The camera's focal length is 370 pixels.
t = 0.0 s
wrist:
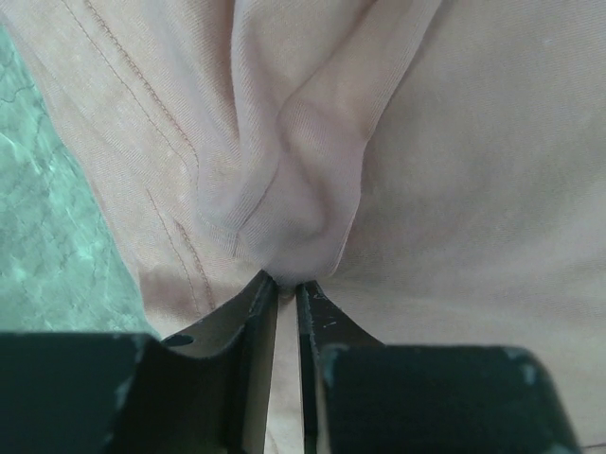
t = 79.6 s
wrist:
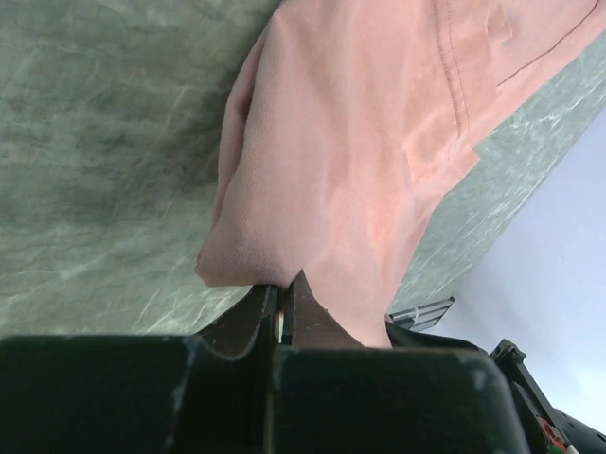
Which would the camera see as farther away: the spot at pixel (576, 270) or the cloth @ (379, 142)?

the spot at pixel (576, 270)

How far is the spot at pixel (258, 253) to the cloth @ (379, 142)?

about 4.6 in

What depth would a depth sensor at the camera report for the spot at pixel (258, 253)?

about 5.4 in

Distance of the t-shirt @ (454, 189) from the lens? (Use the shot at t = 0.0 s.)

about 5.3 in

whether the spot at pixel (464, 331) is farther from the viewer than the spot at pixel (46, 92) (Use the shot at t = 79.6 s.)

yes

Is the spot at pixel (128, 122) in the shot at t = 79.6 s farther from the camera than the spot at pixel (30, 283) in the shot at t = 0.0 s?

no

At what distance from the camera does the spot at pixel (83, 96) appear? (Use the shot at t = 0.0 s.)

about 5.3 in

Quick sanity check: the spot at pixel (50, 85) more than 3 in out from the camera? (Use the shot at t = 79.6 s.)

yes

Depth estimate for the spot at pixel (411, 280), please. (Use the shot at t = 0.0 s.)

about 5.9 in

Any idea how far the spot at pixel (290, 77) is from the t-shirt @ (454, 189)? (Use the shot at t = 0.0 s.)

about 2.8 in

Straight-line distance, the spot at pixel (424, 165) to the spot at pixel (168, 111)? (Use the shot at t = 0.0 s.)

about 3.7 in

